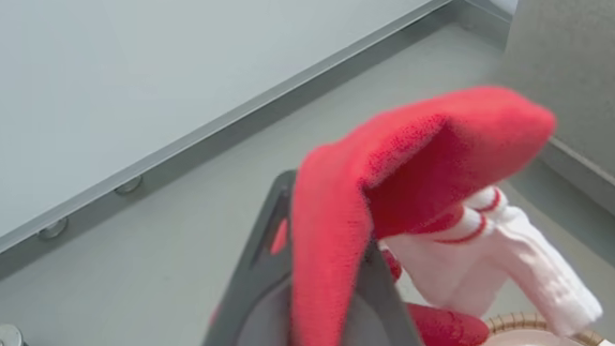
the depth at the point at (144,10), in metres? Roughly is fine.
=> The depth is 0.50 m.
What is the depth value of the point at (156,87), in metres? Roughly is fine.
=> It's about 0.56 m away.
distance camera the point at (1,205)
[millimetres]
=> Roughly 535 mm.
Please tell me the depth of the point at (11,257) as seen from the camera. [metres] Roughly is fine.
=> Close to 0.64 m.
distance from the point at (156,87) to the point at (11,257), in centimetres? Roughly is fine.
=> Around 30 cm, point to point.
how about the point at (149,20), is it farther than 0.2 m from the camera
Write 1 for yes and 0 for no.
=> 1
